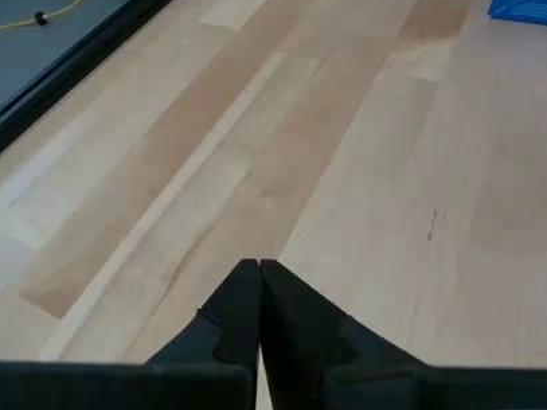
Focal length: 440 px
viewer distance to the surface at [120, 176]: 299 mm
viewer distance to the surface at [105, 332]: 227 mm
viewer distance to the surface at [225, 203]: 283 mm
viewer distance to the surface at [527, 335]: 231 mm
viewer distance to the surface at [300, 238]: 266 mm
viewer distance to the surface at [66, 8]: 2105 mm
